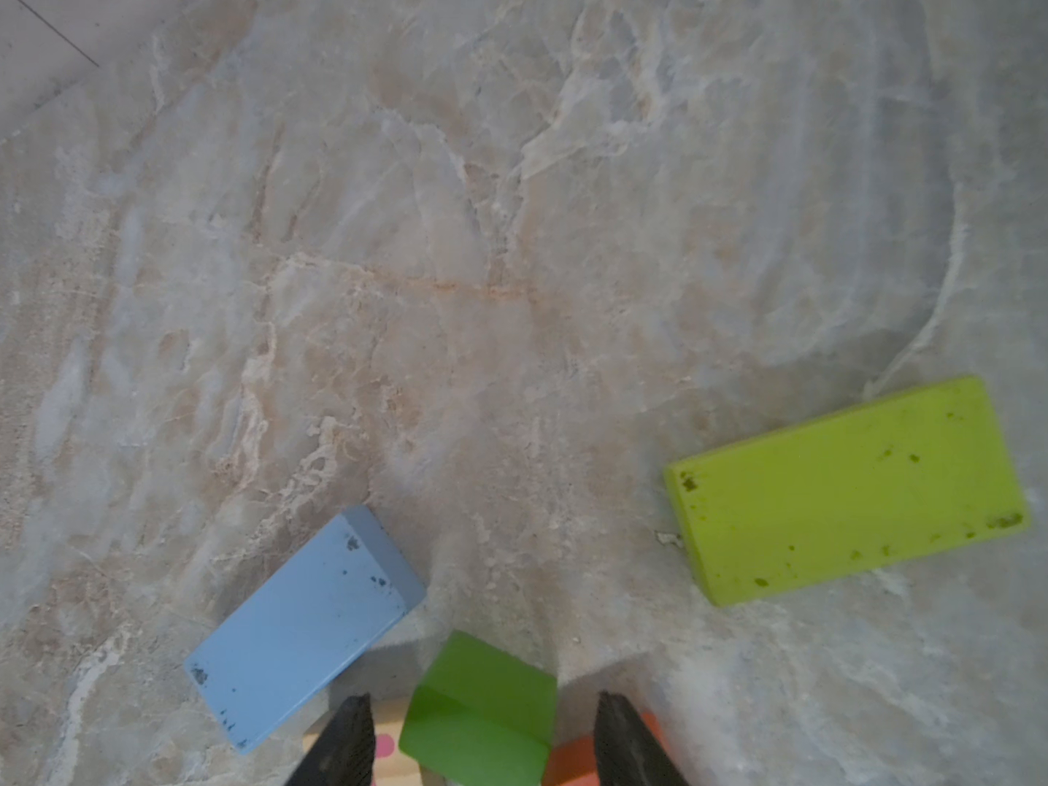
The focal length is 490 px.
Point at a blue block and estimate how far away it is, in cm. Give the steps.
Position in the image: (344, 590)
Opposite edges: (263, 584), (340, 672)
Span in pixels = √((340 - 263)² + (672 - 584)²) = 117 px
Real span ≈ 2.9 cm
Depth = focal length · real span / span in pixels = 490 · 2.9 / 117 = 12.1 cm
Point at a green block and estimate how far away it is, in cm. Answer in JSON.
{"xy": [889, 481], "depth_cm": 10.0}
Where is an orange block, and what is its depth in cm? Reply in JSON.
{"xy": [573, 779], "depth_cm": 11.2}
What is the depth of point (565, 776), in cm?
11.3
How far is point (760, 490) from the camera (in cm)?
10.4
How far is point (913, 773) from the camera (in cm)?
11.1
